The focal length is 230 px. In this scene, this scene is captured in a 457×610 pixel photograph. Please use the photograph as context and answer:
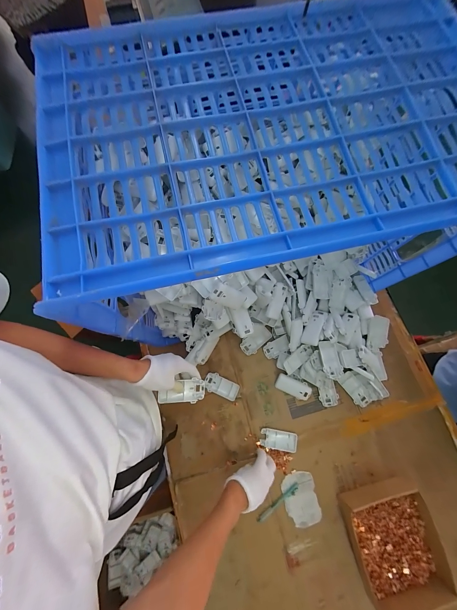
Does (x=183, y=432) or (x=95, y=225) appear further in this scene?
(x=183, y=432)

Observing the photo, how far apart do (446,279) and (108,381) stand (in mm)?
1304

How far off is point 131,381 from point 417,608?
2.452 feet

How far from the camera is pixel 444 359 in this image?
0.797 m

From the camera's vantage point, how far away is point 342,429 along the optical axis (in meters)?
0.607

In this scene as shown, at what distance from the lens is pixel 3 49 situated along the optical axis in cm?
142.0

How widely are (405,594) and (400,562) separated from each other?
48mm

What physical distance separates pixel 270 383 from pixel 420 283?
0.913 metres

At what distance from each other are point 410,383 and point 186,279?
0.727 metres

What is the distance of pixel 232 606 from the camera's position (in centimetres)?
52.1

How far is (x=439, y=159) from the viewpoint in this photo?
0.298 m

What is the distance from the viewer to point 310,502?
1.875ft

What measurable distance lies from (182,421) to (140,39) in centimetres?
75.4

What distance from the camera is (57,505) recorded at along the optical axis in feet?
0.758

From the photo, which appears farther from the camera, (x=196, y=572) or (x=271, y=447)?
(x=271, y=447)

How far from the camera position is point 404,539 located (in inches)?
21.09

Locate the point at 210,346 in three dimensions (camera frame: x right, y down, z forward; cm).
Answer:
(-4.9, 11.5, 63.7)

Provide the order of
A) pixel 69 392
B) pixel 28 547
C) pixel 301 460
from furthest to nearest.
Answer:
pixel 301 460 → pixel 69 392 → pixel 28 547

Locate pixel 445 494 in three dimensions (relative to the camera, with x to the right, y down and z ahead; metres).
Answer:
(0.568, 0.495, 0.604)

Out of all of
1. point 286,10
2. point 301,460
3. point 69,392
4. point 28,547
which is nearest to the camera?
point 28,547

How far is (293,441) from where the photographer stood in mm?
596

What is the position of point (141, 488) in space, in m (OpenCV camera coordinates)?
(-0.151, 0.317, 0.400)
